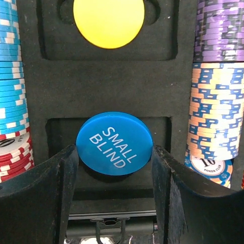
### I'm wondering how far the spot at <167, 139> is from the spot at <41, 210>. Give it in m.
0.116 meters

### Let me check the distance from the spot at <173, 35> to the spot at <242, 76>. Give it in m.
0.053 meters

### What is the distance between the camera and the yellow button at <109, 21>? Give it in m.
0.156 meters

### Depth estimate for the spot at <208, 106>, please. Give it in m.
0.147 meters

